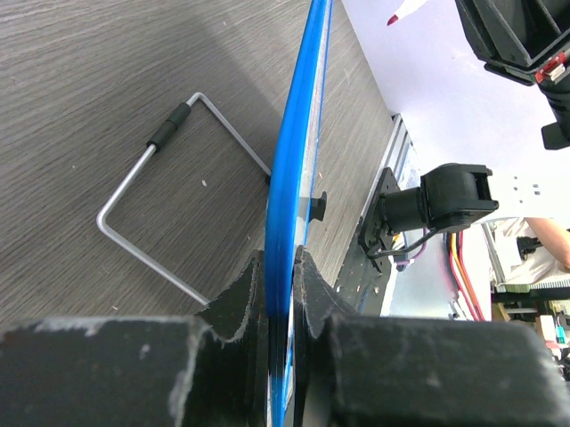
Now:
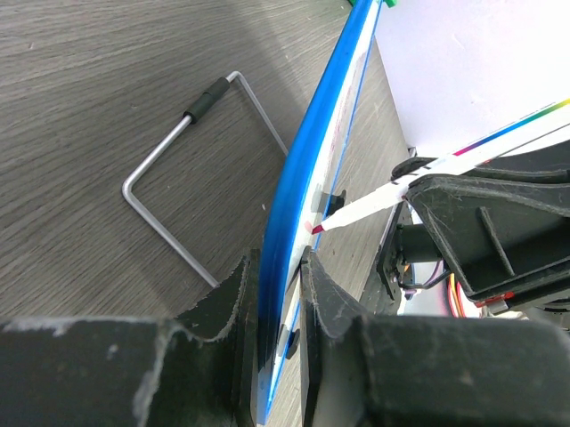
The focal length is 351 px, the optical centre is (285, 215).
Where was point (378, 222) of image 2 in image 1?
[356, 192]
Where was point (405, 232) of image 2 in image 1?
[389, 201]
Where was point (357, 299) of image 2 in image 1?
[335, 276]
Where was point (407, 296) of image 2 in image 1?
[399, 267]
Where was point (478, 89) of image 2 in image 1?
[457, 42]
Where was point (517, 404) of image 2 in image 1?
on the gripper
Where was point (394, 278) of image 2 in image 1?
[379, 250]
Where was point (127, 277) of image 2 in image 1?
[25, 268]
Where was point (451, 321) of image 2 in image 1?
on the gripper
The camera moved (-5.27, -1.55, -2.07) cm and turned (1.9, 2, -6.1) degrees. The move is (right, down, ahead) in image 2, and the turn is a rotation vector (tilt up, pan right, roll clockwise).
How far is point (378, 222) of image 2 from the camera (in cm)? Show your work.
Same point in image 1: (356, 192)
Lens distortion: small
Corrected for the turn = (356, 192) rotated by (-1.9, -2, 6.1) degrees = (345, 211)
Parallax in x = 345 - 378 = -33 px
Pixels from centre = 345 - 285 = 60 px
Depth = (focal length * move right - pixels from centre * move ahead) / parallax = (351 * (-5.27) - 60 * (-2.07)) / (-33) = (-1849.77 - (-124.2)) / (-33) = -1725.57 / (-33) = 52.3 cm
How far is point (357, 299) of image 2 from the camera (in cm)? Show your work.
Same point in image 1: (335, 276)
Lens distortion: small
Corrected for the turn = (335, 276) rotated by (-1.9, -2, 6.1) degrees = (315, 292)
Parallax in x = 315 - 357 = -42 px
Pixels from centre = 315 - 285 = 30 px
Depth = (focal length * move right - pixels from centre * move ahead) / parallax = (351 * (-5.27) - 30 * (-2.07)) / (-42) = (-1849.77 - (-62.1)) / (-42) = -1787.67 / (-42) = 42.6 cm
